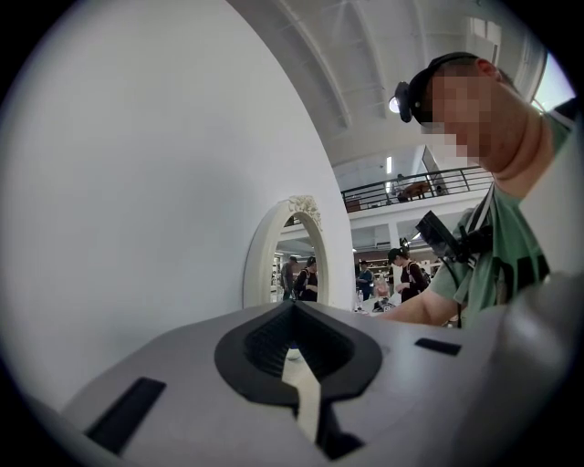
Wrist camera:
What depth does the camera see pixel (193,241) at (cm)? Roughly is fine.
It's about 23 cm away.

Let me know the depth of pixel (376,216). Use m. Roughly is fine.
About 3.39 m from the camera.

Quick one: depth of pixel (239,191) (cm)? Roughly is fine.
Looks like 34 cm.

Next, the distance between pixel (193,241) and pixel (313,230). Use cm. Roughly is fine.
About 52 cm.

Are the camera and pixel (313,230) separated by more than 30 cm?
yes

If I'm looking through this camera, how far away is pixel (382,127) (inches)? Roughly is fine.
It's about 141 in away.

